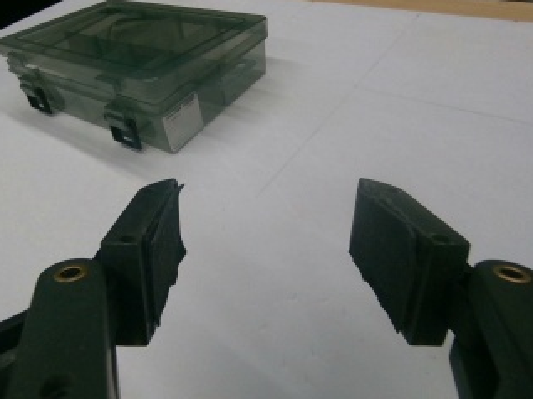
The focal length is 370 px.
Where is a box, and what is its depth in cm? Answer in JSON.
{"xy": [181, 74], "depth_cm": 23.5}
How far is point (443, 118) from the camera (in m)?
0.246
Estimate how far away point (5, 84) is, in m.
0.382
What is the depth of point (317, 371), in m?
0.149
